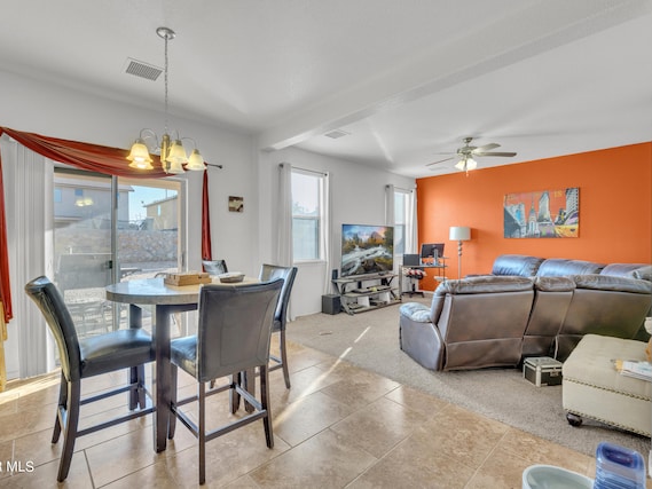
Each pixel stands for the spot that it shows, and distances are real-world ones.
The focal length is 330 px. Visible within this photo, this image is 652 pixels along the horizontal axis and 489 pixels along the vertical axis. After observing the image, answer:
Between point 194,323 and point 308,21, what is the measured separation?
10.9ft

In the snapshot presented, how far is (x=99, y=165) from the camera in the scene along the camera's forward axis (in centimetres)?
312

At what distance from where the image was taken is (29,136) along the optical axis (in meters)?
2.81

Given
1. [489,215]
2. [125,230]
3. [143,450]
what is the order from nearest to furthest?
[143,450]
[125,230]
[489,215]

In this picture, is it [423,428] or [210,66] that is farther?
[210,66]

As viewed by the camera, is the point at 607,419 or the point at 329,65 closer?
the point at 607,419

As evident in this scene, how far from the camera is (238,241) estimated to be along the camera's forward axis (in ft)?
14.5

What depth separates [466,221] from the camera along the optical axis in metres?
6.79

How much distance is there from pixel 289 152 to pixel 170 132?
69.1 inches

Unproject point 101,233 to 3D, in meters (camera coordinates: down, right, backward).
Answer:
(-0.12, -2.34, -3.41)

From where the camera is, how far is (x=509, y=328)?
299 cm

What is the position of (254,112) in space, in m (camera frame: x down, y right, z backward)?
(-1.51, -0.82, -3.78)

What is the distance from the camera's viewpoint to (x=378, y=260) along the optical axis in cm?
620

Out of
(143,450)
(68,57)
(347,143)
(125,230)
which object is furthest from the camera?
(347,143)

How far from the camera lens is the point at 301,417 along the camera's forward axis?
2.29m

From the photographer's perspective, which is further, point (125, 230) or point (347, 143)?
point (347, 143)

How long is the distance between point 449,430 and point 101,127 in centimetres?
404

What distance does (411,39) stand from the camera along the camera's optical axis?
2.44 metres

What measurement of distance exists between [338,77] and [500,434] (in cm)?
302

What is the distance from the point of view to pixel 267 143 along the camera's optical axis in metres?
4.30

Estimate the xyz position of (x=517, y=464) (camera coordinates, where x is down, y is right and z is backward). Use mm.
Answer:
(1208, 1050, -1836)

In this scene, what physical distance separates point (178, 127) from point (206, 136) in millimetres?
355

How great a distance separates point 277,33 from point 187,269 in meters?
2.73
